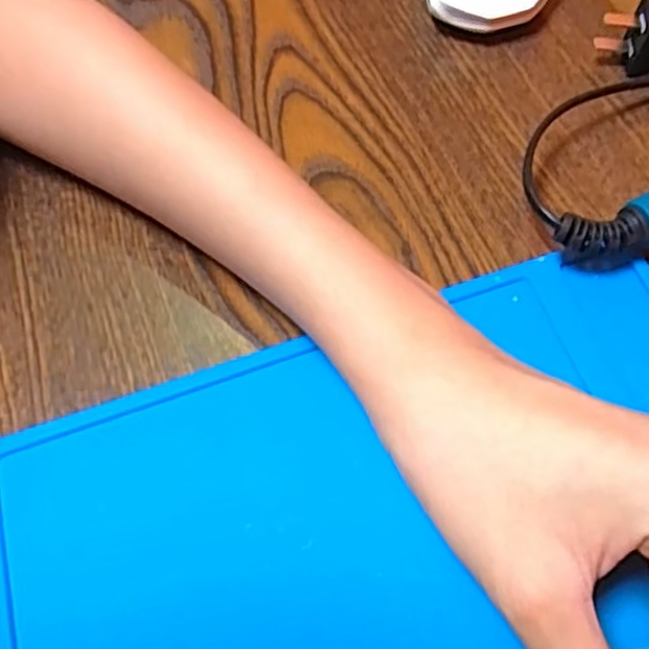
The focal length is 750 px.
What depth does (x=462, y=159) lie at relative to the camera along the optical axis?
28.9 centimetres

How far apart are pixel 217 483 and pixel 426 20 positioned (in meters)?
0.222

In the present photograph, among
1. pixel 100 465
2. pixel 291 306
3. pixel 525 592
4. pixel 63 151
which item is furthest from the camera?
pixel 63 151

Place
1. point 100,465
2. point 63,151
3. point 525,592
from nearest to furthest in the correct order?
point 525,592, point 100,465, point 63,151

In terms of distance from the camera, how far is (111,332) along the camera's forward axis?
0.891 feet

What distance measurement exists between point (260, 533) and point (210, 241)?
0.300ft

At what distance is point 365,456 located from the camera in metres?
0.231

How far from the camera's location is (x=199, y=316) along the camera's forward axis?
0.888 feet

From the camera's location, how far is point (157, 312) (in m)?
0.274

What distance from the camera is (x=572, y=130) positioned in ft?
0.950

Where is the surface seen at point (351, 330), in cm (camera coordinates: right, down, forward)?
(0.8, 0.1, 20.3)

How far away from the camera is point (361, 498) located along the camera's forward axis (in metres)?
0.226

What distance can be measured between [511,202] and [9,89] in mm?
179

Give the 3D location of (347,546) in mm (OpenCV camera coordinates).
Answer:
(8, 65, 222)

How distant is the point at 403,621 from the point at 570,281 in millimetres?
127

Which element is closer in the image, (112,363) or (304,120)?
(112,363)

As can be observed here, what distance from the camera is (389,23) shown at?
13.00 inches

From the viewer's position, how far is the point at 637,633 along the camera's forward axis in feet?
0.651

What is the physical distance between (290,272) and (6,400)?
0.371ft

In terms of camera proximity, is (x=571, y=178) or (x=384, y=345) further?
(x=571, y=178)

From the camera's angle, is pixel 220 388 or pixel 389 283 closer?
pixel 389 283

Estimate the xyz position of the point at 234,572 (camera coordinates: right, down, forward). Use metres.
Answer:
(-0.025, 0.072, 0.226)

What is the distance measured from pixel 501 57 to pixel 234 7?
124 mm
